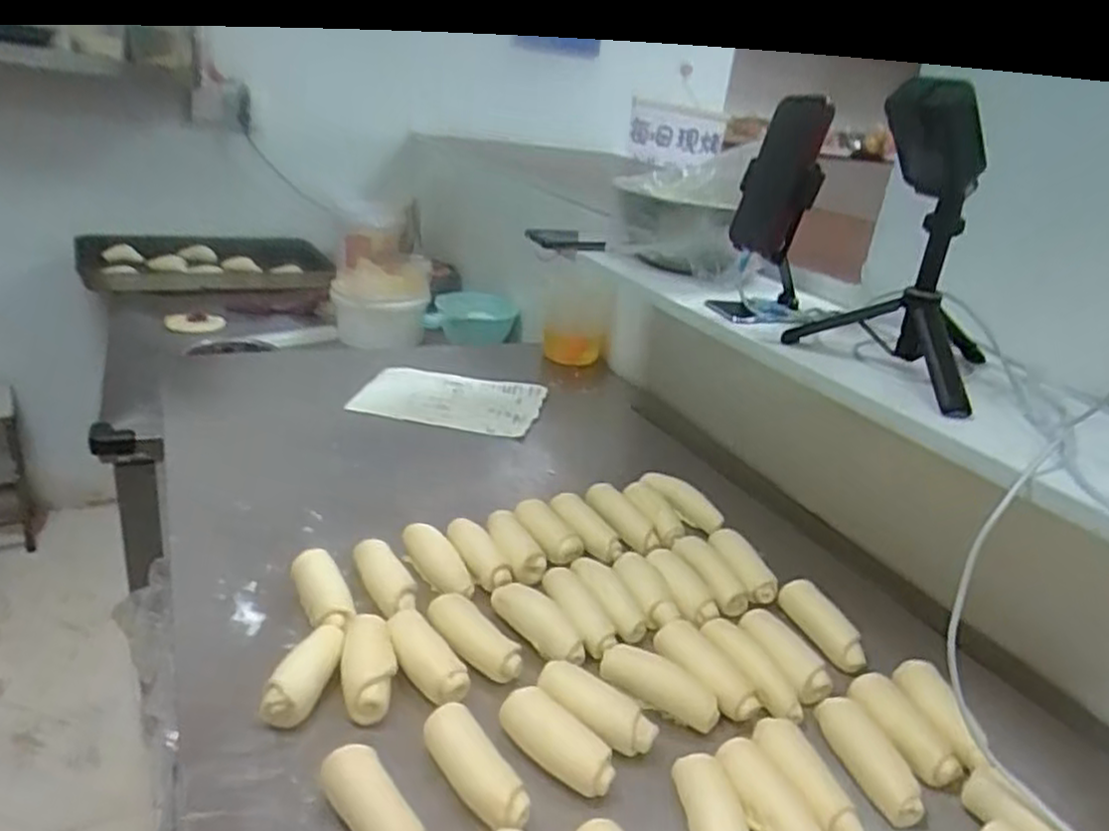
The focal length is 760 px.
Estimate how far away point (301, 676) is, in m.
0.552
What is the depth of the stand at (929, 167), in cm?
62.0
